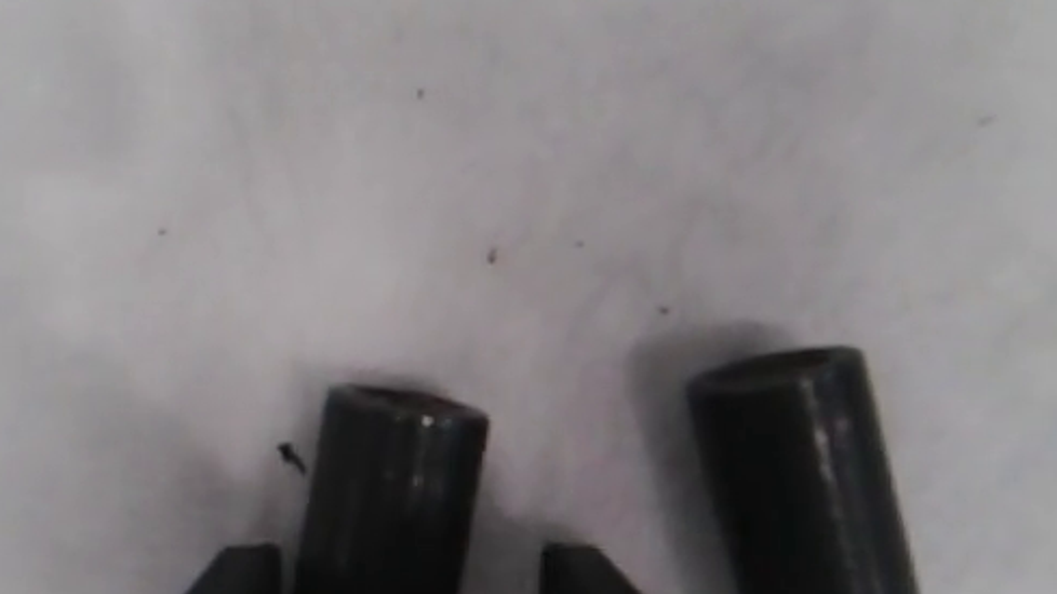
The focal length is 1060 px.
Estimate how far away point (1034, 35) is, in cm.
11.7
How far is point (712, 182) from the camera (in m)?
0.118
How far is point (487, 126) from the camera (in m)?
0.118
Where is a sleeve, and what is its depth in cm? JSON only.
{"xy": [381, 558], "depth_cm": 10.4}
